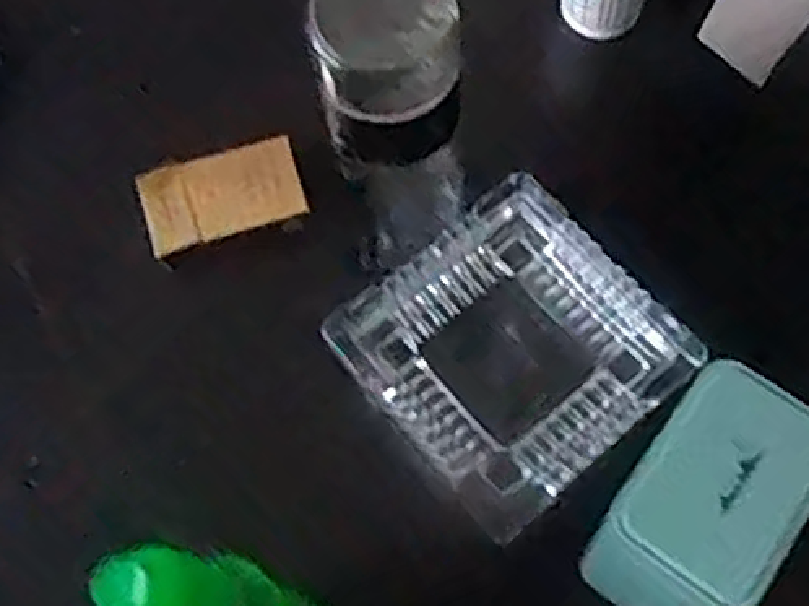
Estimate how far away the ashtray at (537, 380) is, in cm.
51.6
